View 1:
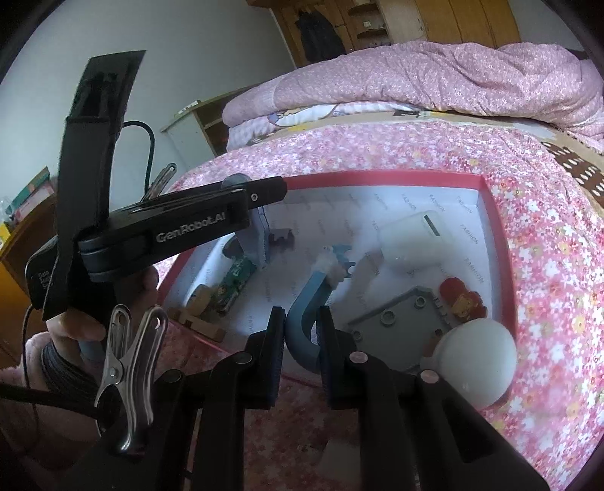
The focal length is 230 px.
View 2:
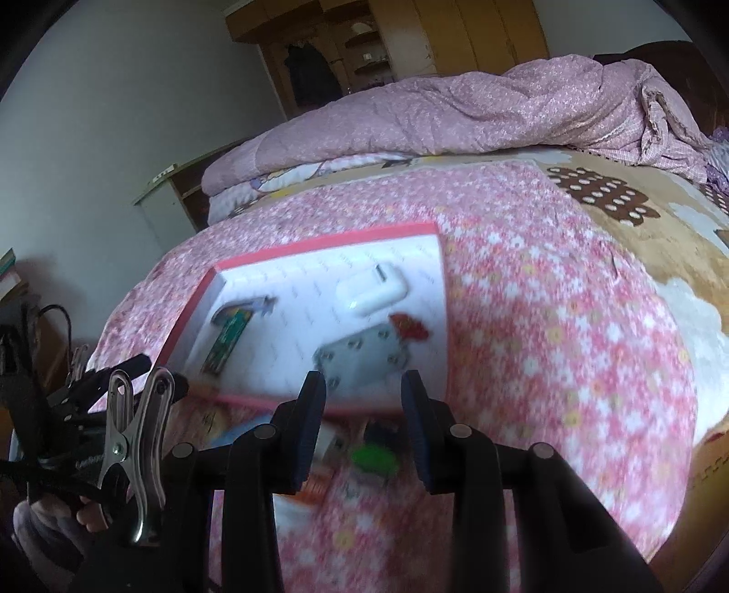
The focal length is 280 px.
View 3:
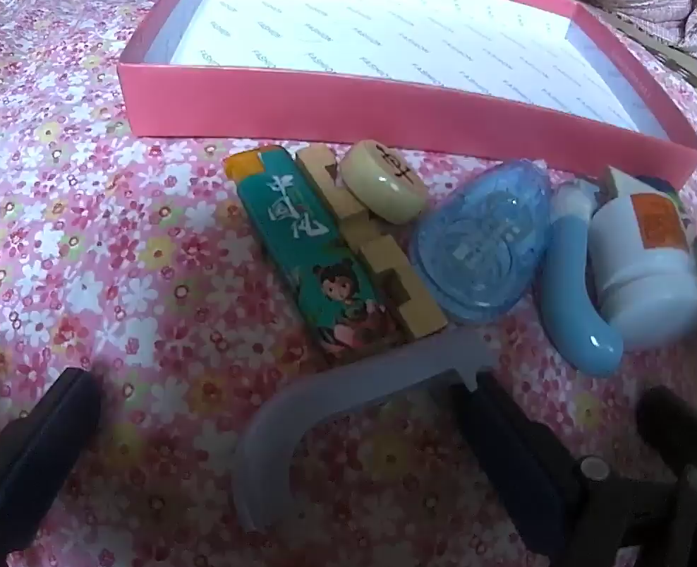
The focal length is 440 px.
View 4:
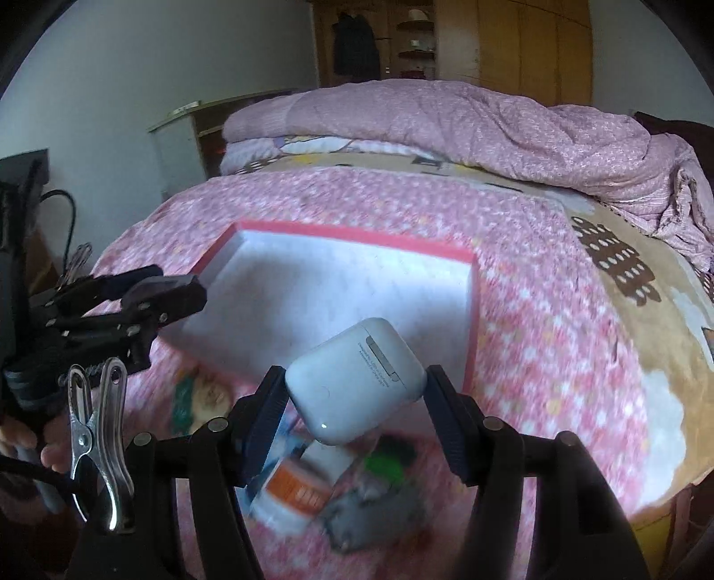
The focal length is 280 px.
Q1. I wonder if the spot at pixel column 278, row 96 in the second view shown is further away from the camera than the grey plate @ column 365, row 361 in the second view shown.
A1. yes

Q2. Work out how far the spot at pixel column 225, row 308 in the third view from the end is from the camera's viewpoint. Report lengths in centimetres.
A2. The z-distance from the camera to the spot at pixel column 225, row 308 in the third view from the end is 28 centimetres.

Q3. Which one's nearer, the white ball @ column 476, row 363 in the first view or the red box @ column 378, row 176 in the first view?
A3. Between the red box @ column 378, row 176 in the first view and the white ball @ column 476, row 363 in the first view, the nearer to the camera turns out to be the white ball.

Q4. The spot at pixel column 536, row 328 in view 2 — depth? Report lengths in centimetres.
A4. The distance between the lens and the spot at pixel column 536, row 328 in view 2 is 17 centimetres.

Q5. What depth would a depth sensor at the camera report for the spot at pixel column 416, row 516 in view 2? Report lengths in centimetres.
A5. From the look of it, the spot at pixel column 416, row 516 in view 2 is 13 centimetres from the camera.

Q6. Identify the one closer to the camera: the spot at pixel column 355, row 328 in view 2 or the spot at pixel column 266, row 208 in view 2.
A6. In the depth comparison of the spot at pixel column 355, row 328 in view 2 and the spot at pixel column 266, row 208 in view 2, the closer one is the spot at pixel column 355, row 328 in view 2.

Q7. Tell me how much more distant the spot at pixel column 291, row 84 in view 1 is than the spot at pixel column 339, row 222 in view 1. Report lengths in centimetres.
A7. The depth gap between the spot at pixel column 339, row 222 in view 1 and the farther spot at pixel column 291, row 84 in view 1 is 42 centimetres.

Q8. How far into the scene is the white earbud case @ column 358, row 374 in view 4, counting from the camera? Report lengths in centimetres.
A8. From the look of it, the white earbud case @ column 358, row 374 in view 4 is 10 centimetres from the camera.

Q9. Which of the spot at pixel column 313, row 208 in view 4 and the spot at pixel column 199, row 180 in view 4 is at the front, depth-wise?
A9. Measured from the camera, the closer of the spot at pixel column 313, row 208 in view 4 and the spot at pixel column 199, row 180 in view 4 is the spot at pixel column 313, row 208 in view 4.

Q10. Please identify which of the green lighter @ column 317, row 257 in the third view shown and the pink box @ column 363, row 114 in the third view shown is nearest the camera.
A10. Checking the green lighter @ column 317, row 257 in the third view shown against the pink box @ column 363, row 114 in the third view shown, the one with less depth is the green lighter.

